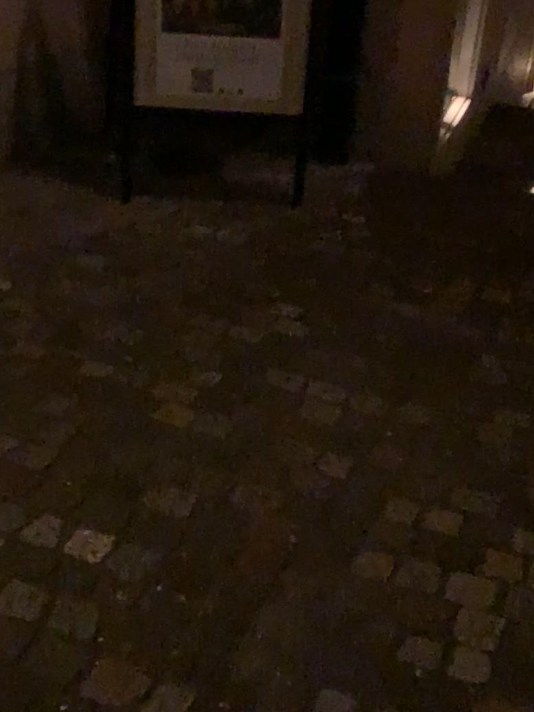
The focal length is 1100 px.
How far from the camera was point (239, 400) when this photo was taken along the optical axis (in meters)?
2.55

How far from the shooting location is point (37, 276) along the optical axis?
301 centimetres

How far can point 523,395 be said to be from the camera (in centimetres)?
271

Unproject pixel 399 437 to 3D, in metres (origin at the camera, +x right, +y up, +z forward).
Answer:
(0.30, -0.18, 2.48)

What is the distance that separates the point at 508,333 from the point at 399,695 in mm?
1499

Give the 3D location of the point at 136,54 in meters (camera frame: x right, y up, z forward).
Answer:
(-0.41, 0.95, 3.49)

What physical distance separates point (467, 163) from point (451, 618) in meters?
2.88

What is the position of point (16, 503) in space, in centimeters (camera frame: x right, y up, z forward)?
(-48, -28, 210)

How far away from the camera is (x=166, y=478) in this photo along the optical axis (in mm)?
2236

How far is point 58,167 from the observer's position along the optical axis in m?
3.80

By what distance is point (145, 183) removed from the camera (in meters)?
3.79

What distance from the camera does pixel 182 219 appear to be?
3.53m

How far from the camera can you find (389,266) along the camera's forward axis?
341cm

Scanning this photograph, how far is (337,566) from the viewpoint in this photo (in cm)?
205
